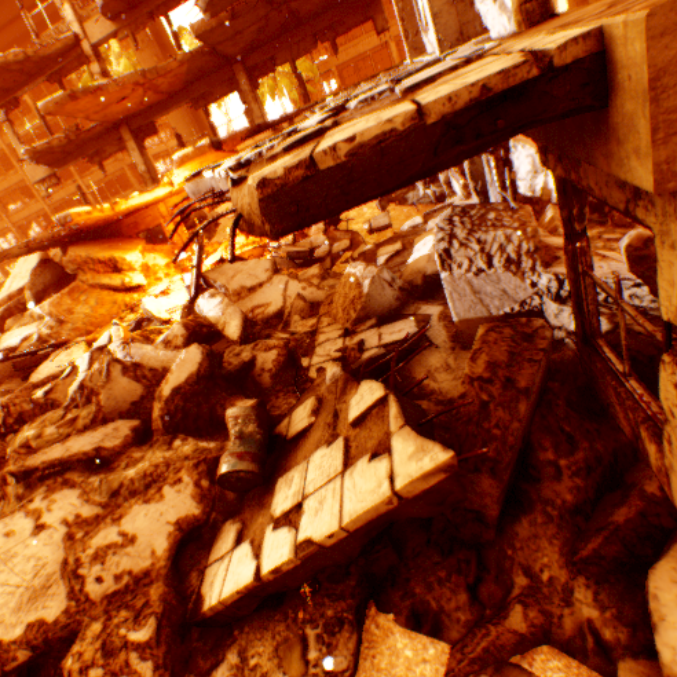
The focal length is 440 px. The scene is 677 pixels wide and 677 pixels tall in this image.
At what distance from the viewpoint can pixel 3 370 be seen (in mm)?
13413

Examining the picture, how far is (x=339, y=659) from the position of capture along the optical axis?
385 cm

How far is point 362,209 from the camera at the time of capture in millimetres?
13287

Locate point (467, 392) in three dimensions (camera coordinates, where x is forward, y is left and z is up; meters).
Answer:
(4.09, -1.14, -0.49)

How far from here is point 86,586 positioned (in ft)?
14.2

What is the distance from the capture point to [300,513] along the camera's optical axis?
3997mm

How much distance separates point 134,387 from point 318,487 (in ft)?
13.9

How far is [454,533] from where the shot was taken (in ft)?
14.3

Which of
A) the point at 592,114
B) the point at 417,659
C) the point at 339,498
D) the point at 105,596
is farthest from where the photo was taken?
the point at 105,596

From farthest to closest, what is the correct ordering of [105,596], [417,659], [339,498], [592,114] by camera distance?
[105,596] → [417,659] → [339,498] → [592,114]

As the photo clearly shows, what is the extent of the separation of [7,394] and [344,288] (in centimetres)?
1160

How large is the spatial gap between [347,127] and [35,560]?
5367mm

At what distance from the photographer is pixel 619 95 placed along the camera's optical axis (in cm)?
199

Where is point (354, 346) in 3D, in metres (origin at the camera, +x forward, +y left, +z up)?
(6.48, -0.20, -0.11)

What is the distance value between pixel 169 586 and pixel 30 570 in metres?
1.60

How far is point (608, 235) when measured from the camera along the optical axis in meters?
6.78

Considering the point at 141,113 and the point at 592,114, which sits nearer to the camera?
the point at 592,114

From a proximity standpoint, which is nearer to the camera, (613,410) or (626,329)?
(613,410)

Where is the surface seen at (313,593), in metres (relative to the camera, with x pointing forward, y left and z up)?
(4.30, 0.27, -2.50)

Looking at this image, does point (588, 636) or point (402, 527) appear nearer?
point (588, 636)

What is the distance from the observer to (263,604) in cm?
433

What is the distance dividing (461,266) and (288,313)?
13.0 feet

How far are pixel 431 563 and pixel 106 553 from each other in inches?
135
